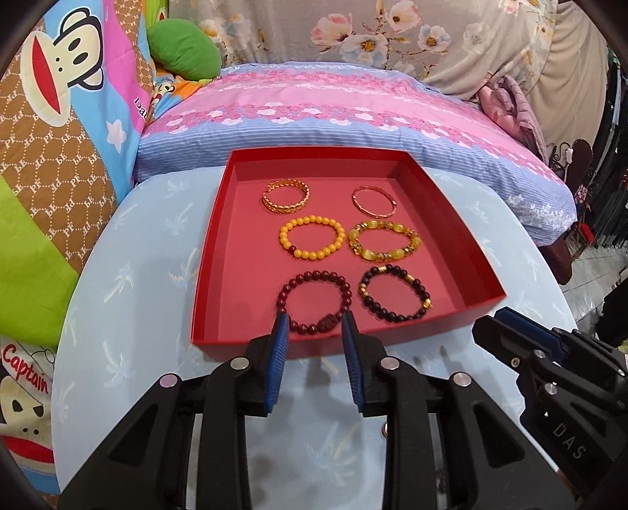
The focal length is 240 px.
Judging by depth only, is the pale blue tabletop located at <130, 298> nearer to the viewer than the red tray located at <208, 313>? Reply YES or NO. NO
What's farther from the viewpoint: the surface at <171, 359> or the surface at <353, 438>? The surface at <171, 359> is deeper.
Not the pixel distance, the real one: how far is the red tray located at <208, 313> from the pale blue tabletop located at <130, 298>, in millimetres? Approximately 109 mm.
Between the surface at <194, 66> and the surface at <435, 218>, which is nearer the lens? Should be the surface at <435, 218>.
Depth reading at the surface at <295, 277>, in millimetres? Close to 213 mm.
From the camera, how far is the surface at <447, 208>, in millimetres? Around 233 mm.
